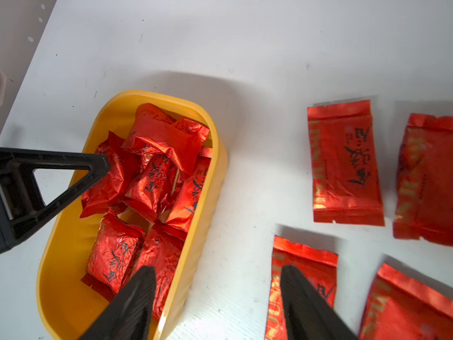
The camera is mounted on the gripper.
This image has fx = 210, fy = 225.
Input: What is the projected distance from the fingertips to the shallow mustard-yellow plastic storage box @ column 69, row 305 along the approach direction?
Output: 76mm.
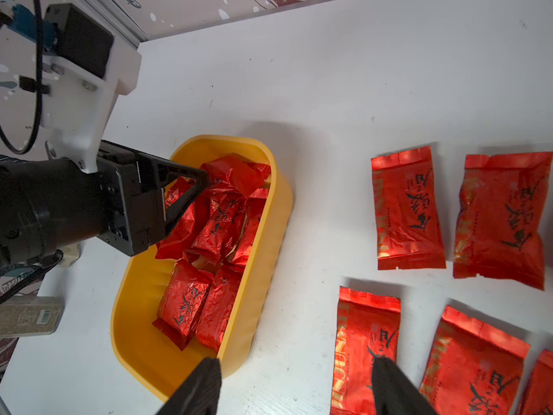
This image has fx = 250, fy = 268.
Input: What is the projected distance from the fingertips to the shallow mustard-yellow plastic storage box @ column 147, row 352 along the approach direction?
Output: 121mm.
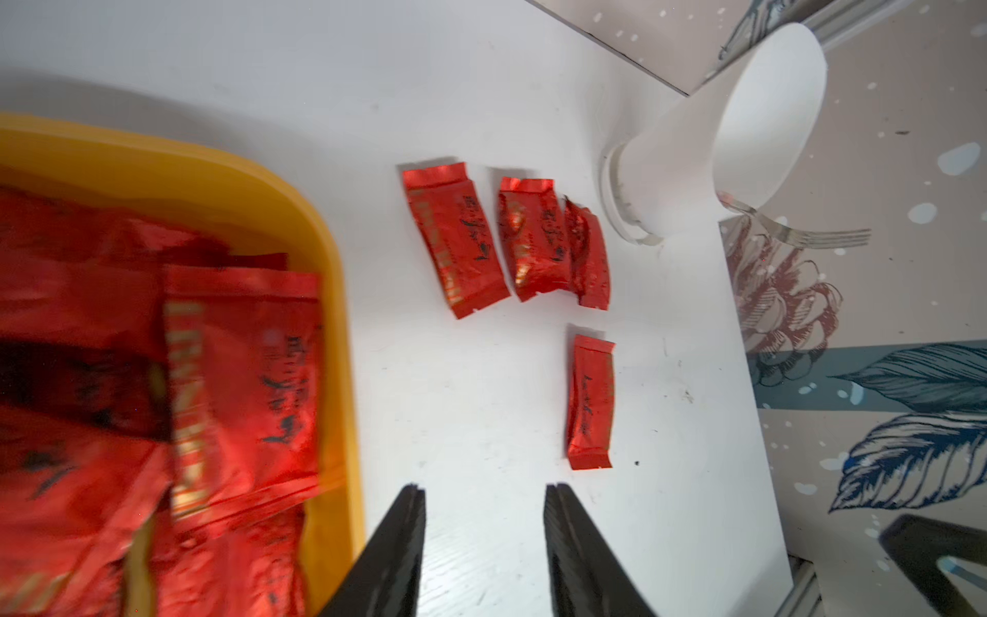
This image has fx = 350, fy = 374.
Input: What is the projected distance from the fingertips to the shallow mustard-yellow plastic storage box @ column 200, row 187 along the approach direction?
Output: 86mm.
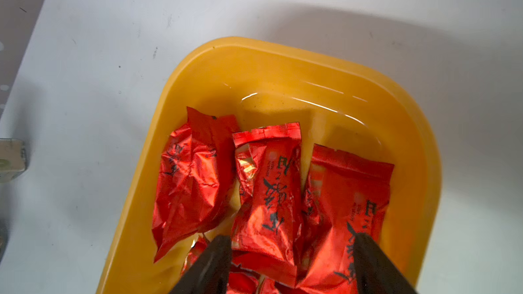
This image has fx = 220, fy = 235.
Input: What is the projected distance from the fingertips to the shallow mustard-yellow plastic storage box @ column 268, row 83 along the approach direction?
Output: 106mm.
